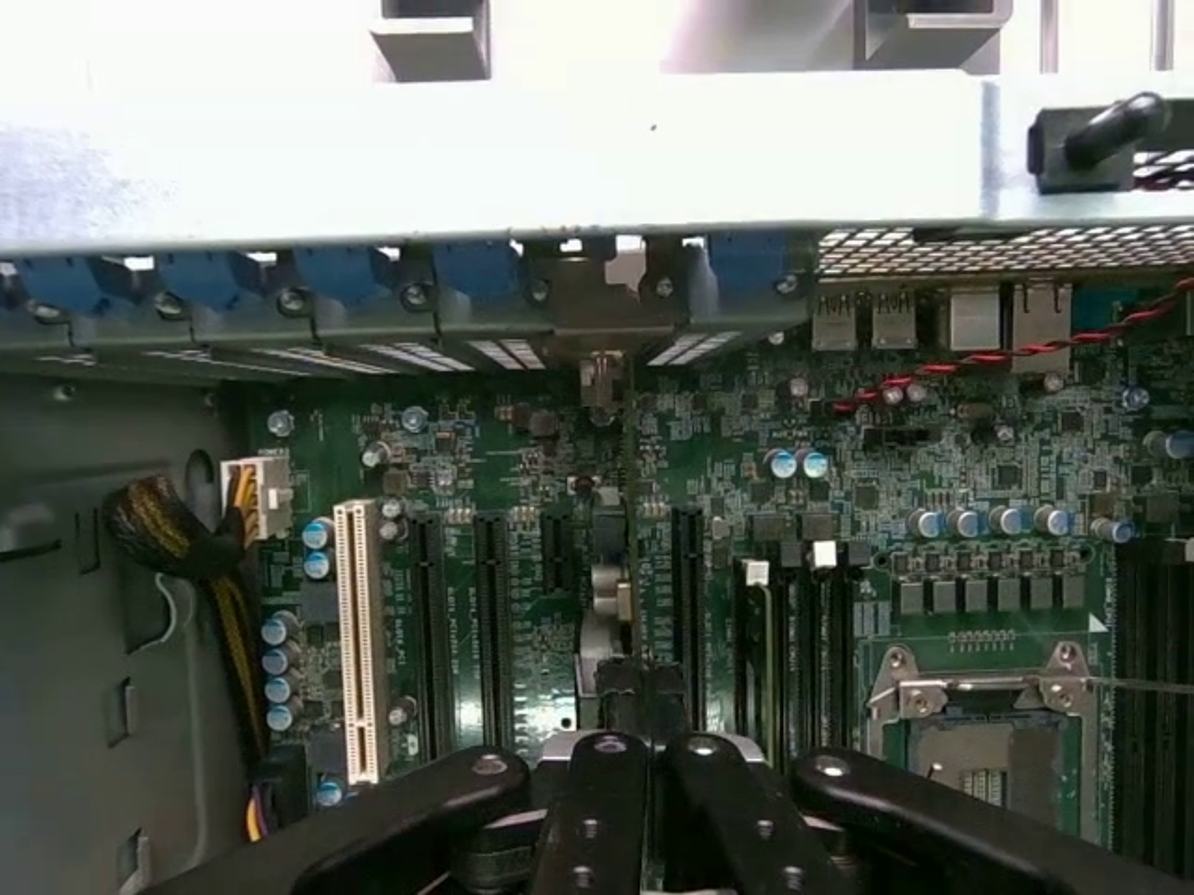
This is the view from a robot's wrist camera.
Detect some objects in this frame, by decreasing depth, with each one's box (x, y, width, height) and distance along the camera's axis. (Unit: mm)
black memory slot: [1112, 541, 82, 337]; 238 mm
green motherboard: [244, 334, 950, 509]; 235 mm
black memory slot: [793, 572, 30, 181]; 235 mm
black memory slot: [821, 569, 37, 179]; 233 mm
black memory slot: [410, 513, 45, 246]; 232 mm
blue capacitor: [313, 779, 30, 28]; 229 mm
blue capacitor: [1090, 516, 44, 28]; 228 mm
blue capacitor: [907, 509, 37, 30]; 227 mm
blue capacitor: [259, 610, 39, 37]; 227 mm
blue capacitor: [267, 699, 33, 34]; 227 mm
blue capacitor: [263, 671, 35, 32]; 226 mm
blue capacitor: [767, 449, 31, 30]; 226 mm
blue capacitor: [795, 448, 33, 31]; 226 mm
black memory slot: [541, 505, 35, 90]; 225 mm
black memory slot: [474, 511, 41, 237]; 225 mm
black memory slot: [672, 507, 35, 222]; 225 mm
blue capacitor: [302, 552, 30, 28]; 224 mm
blue capacitor: [300, 516, 34, 34]; 224 mm
white expansion slot: [334, 500, 54, 285]; 219 mm
black yellow cable bundle: [103, 468, 166, 373]; 163 mm

